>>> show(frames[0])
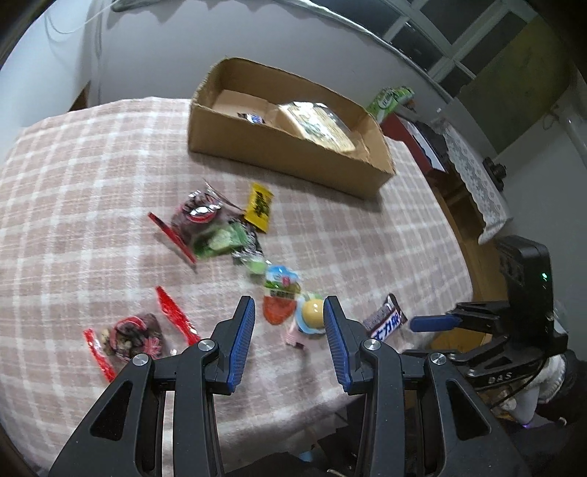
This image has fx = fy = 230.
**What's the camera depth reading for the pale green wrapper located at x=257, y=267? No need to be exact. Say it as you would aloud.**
Twenty centimetres

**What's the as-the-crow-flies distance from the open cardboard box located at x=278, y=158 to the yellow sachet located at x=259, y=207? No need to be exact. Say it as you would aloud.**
Six centimetres

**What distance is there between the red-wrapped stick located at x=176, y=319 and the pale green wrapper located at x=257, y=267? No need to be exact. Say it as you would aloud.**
Eight centimetres

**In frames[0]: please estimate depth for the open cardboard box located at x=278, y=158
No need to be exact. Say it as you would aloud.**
Twenty-three centimetres

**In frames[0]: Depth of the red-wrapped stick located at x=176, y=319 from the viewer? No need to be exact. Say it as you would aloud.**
Fourteen centimetres

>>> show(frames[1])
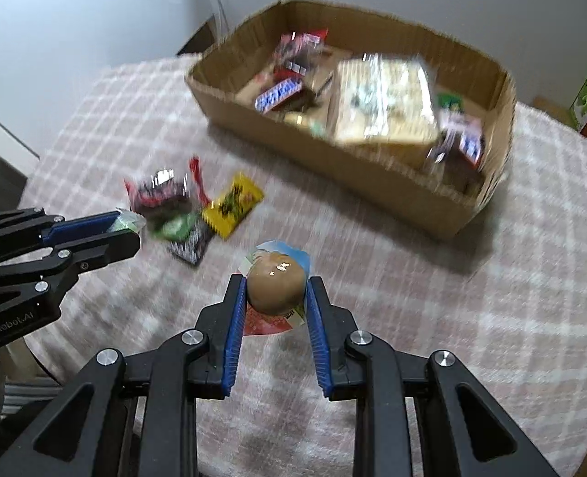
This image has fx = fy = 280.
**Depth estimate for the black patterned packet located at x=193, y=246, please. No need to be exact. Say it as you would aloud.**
Twenty centimetres

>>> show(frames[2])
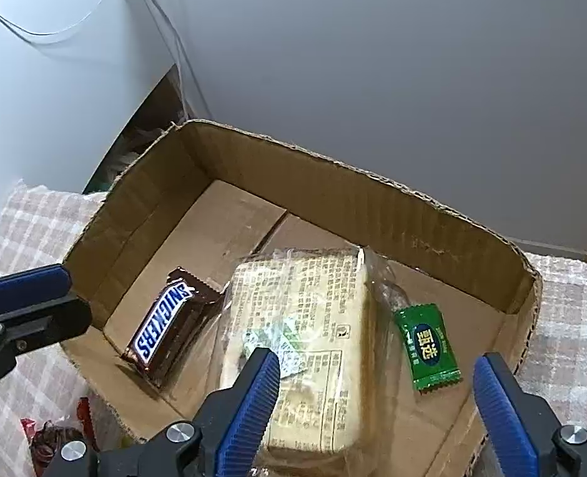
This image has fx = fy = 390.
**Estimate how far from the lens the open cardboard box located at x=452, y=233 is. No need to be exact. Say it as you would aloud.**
Eighteen centimetres

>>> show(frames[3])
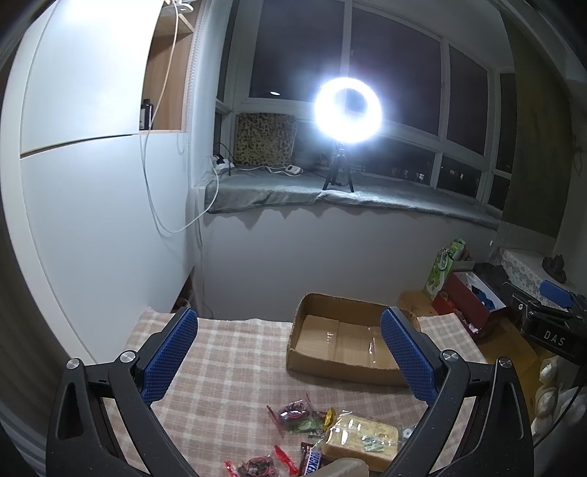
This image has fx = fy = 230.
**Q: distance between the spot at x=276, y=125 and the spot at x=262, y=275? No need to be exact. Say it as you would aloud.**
Ninety-one centimetres

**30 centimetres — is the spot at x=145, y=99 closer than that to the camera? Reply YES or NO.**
NO

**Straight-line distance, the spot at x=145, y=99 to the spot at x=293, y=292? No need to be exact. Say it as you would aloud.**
Ninety-three centimetres

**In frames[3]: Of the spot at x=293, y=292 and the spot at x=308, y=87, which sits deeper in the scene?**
The spot at x=308, y=87

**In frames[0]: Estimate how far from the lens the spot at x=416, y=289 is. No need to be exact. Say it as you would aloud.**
Twenty-seven centimetres

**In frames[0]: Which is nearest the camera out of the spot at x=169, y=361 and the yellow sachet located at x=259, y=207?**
The spot at x=169, y=361

